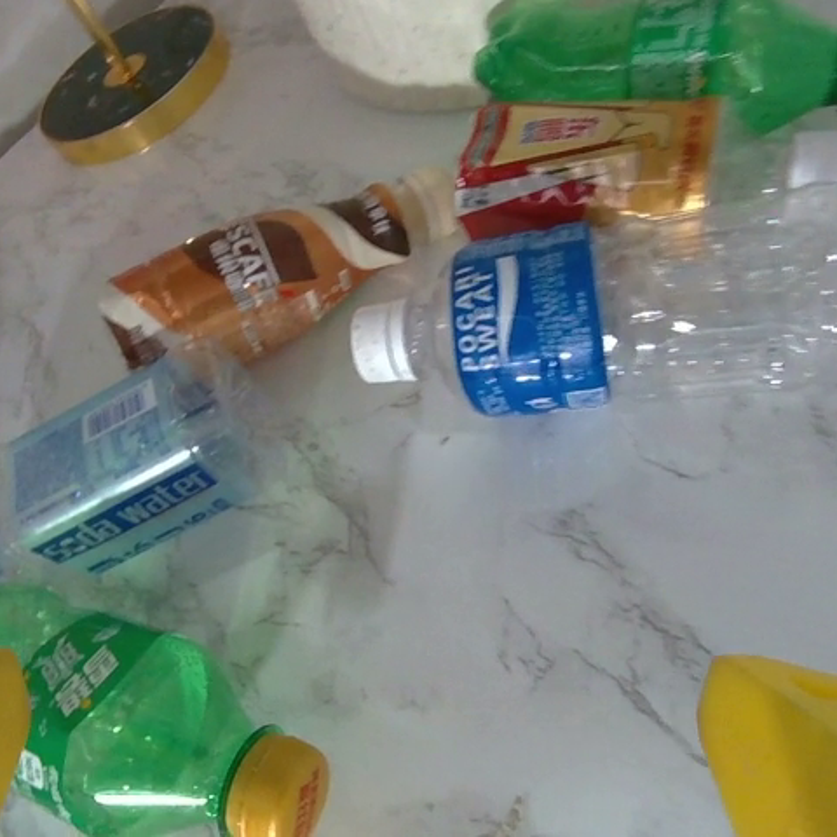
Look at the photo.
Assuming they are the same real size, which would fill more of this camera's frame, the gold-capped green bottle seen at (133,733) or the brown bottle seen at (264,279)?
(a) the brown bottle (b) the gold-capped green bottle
b
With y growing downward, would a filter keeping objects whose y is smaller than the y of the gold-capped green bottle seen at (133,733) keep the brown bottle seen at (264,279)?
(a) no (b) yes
b
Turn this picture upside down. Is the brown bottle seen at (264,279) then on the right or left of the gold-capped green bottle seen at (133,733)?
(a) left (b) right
a
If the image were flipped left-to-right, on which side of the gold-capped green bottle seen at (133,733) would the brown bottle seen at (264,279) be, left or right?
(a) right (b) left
b
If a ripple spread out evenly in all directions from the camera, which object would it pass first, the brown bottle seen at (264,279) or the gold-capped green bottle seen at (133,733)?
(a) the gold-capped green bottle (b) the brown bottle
a
